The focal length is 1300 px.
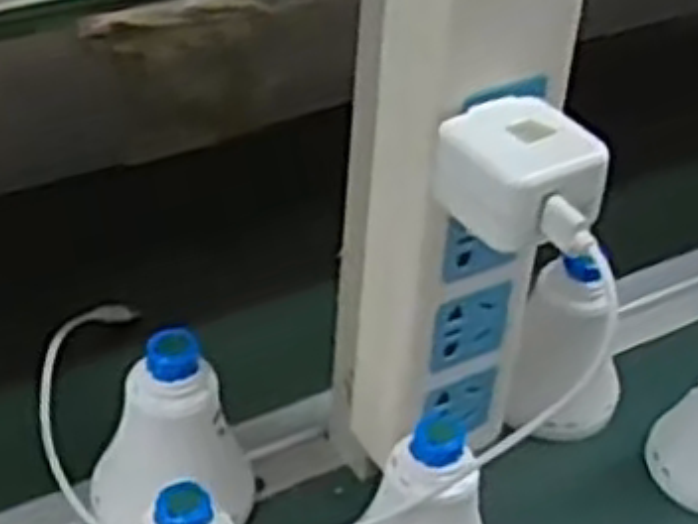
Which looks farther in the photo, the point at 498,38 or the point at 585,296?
the point at 585,296

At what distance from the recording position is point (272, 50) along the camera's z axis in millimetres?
731

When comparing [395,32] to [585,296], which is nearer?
[395,32]

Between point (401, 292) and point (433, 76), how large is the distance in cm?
9.0

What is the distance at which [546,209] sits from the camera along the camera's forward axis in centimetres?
38.2

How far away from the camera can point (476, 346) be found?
48.5 cm

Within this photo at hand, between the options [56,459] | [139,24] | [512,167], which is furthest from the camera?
[139,24]

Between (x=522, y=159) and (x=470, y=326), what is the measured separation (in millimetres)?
109

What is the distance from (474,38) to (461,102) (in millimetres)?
22

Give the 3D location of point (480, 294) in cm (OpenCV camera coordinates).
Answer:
(4.8, 1.2, 47.0)

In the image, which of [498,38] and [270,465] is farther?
[270,465]

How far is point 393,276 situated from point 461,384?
0.217ft

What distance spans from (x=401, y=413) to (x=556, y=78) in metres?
0.14

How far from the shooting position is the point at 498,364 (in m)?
0.49

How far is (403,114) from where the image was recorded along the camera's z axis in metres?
0.42

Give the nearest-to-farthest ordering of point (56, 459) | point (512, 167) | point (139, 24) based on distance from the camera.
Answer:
point (512, 167) → point (56, 459) → point (139, 24)

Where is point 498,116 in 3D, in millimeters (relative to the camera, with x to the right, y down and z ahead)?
(46, -45, 397)

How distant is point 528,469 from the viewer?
1.906 feet

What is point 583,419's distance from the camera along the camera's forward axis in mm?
589

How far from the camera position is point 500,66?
0.41 meters

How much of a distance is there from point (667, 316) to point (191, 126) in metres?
0.30

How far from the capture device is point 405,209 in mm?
438

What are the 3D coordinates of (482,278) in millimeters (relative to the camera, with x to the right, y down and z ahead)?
(48, 6, 462)
